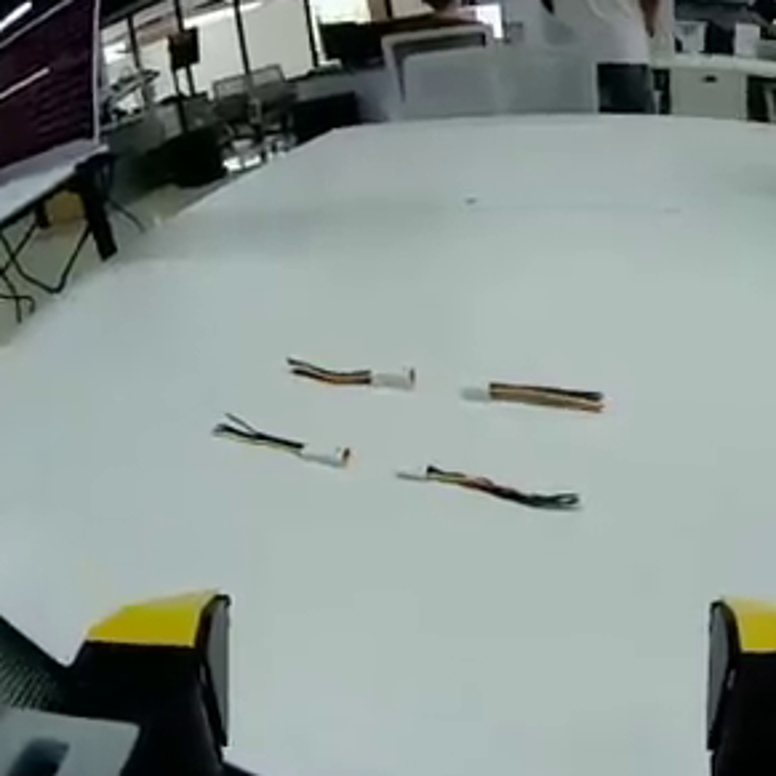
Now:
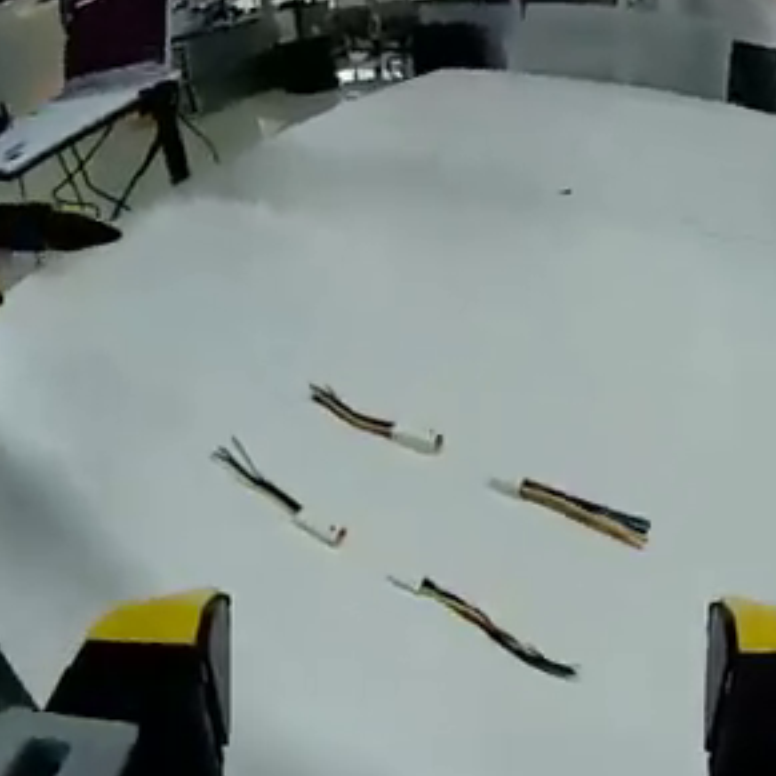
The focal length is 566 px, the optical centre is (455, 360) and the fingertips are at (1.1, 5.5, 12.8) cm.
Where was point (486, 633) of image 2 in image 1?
[489, 493]
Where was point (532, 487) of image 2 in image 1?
[499, 388]
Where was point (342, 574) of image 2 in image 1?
[353, 482]
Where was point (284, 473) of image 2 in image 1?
[280, 427]
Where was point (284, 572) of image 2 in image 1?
[300, 494]
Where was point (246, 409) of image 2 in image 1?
[232, 389]
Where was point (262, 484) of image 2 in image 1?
[263, 438]
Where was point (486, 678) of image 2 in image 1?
[493, 526]
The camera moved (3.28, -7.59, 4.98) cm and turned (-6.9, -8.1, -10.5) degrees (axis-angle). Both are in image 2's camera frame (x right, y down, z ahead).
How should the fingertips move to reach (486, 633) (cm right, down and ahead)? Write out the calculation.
Same point in image 1: (489, 493)
Lens distortion: too large to triangulate
Depth by eye ≈ 21.5 cm
Right of the camera ≈ 1.3 cm
Down from the camera ≈ 11.3 cm
Offset = (right, down, depth) − fingertips = (1.3, 11.3, 21.5) − (1.1, 5.5, 12.8) = (0.2, 5.8, 8.7) cm
Between the fingers? no
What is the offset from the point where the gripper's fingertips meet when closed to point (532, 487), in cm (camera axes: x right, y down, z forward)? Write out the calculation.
Same point in image 1: (499, 388)
Lens distortion: small
Without the rotation = (499, 388) rotated by (6.9, 8.1, 10.5) degrees = (581, 335)
Parallax in y = 335 − 487 = -152 px
Pixels from centre = 335 − 360 = -25 px
Depth = (focal length × move down − pixels from centre × move ahead) / parallax = (566 × (-7.59) − (-25) × 4.98) / (-152) = (-4295.94 − (-124.5)) / (-152) = -4171.44 / (-152) = 27.4 cm
Right of the camera ≈ 3.8 cm
Down from the camera ≈ 6.4 cm
Offset = (right, down, depth) − fingertips = (3.8, 6.4, 27.4) − (1.1, 5.5, 12.8) = (2.7, 0.9, 14.6) cm
Between the fingers? no
